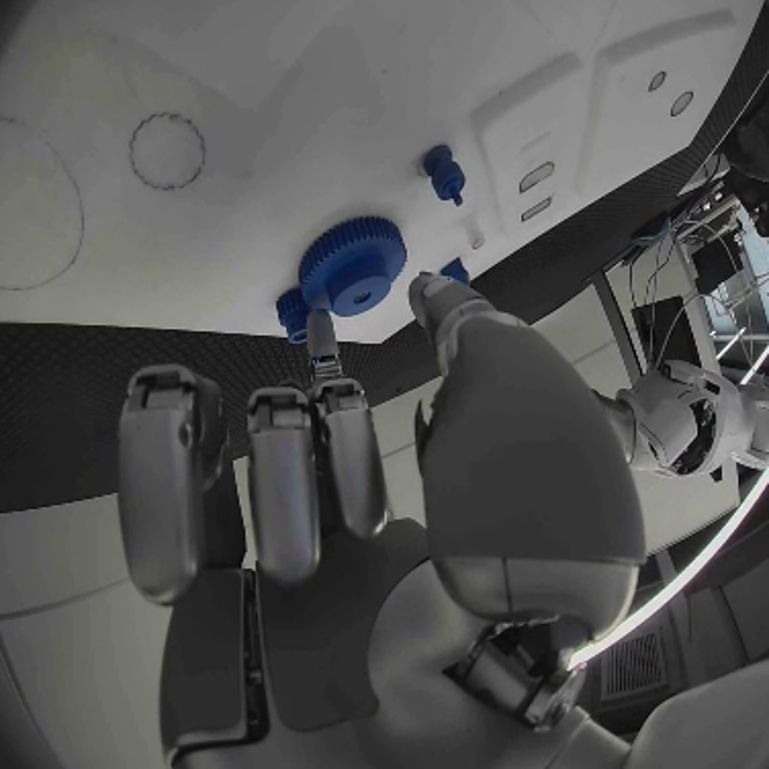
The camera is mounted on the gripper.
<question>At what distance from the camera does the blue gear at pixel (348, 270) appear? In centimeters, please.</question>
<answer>Approximately 13.6 centimeters</answer>
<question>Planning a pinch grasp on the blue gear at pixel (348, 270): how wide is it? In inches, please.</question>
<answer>Approximately 2.3 inches</answer>
